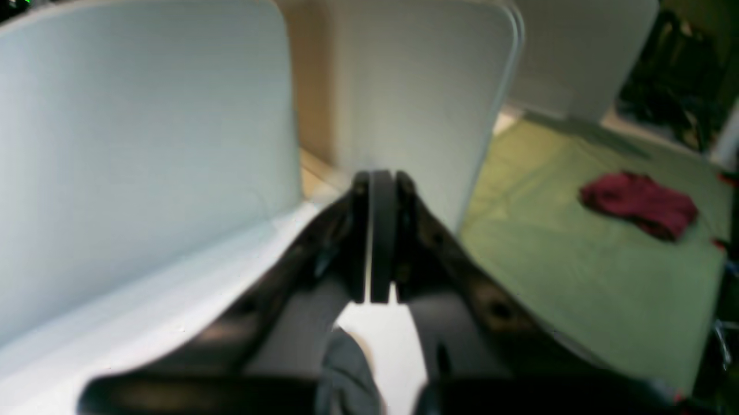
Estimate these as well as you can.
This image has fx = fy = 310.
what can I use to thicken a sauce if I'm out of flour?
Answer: Cornstarch mixed with cold water
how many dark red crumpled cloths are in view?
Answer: Just one
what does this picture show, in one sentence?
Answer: A blurry wrist-camera view of a black gripper over a white surface, with pale grey partitions behind it and a green surface holding a dark red cloth to the right.
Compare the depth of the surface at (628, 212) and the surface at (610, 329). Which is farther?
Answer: The surface at (628, 212).
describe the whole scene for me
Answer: A dark gripper points up from the bottom of a blurry, tilted view, over a white surface with a dark grey item partly hidden behind it. Pale grey curved panels stand along the top and left. On the right is a green surface with a crumpled dark red cloth on it, and dark clutter sits in the top right corner.
